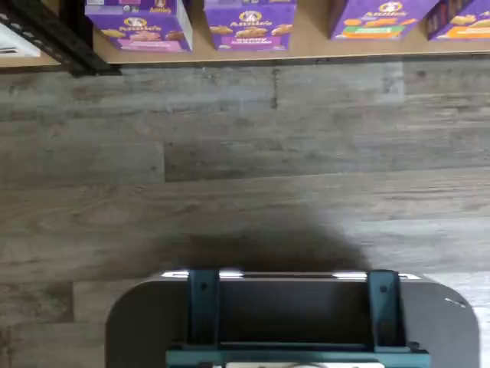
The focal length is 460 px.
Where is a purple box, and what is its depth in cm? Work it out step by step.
Pixel: (242, 24)
Endpoints: (209, 25), (292, 25)
Apparent size = 292 - 209 = 83 px
Physical size ≈ 13.6 cm
Depth = focal length * physical size / apparent size = 460 * 13.6 / 83 = 75.4 cm
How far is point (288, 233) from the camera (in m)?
0.952
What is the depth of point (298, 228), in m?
0.951
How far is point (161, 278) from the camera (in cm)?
64.5
